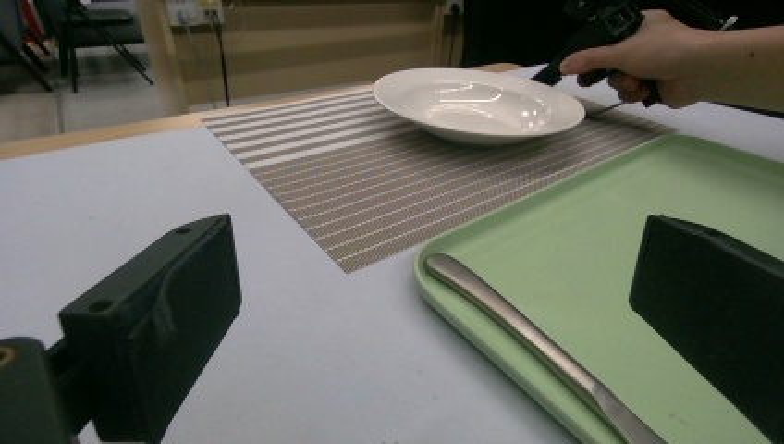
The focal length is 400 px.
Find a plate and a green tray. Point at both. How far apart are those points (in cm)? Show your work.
Plate: at (477, 106), depth ≈ 47.1 cm
Green tray: at (551, 246), depth ≈ 26.0 cm
Offset in the image plane ≈ 15.2 cm
Depth offset = 47.1 − 26.0 = 21.1 cm
Distance = √(offset in the image plane² + depth offset²) = √(15.2² + 21.1²) = 26.0 cm
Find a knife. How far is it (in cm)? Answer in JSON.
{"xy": [444, 267], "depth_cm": 22.7}
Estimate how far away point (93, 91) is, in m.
2.562
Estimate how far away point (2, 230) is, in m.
0.249
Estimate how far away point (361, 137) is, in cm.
39.8
